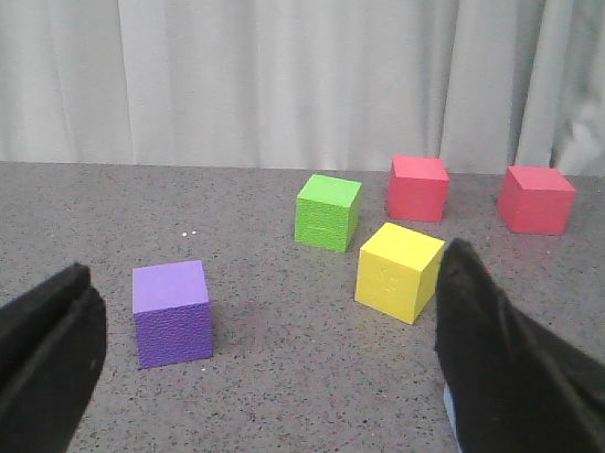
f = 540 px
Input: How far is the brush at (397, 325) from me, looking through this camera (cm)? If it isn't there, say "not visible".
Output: not visible
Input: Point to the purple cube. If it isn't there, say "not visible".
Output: (171, 313)
